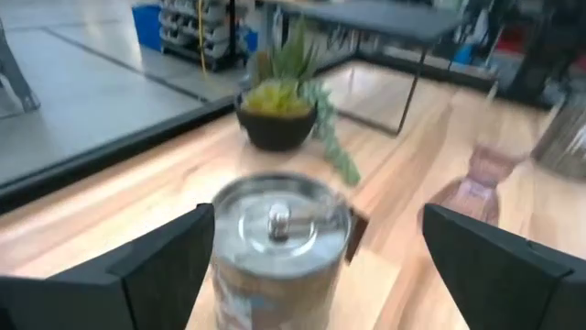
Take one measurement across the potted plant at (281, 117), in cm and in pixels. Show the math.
Actual size ≈ 10.7 cm
Endpoints: (247, 130), (329, 101)
Size in the image = sqrt((329 - 247)^2 + (130 - 101)^2) = 87 px
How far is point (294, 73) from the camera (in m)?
0.343
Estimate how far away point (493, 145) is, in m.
0.238
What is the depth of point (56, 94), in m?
2.342
